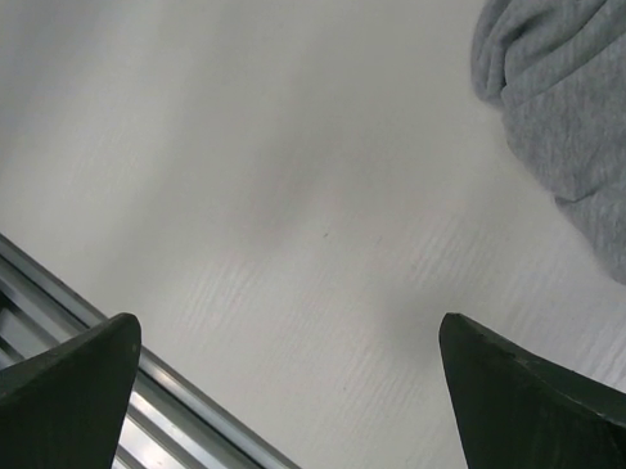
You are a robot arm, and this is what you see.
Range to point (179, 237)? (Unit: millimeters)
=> Point (179, 237) lies at roughly 327 mm from the camera.
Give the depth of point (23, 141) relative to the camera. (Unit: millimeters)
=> Relative to the camera, point (23, 141) sits at a depth of 386 mm.
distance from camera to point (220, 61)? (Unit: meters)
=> The camera is separated from point (220, 61) by 0.326 m.
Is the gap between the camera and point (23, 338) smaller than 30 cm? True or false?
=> False.
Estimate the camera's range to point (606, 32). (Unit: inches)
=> Looking through the camera, point (606, 32) is about 7.9 in away.
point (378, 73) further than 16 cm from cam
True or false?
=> True.
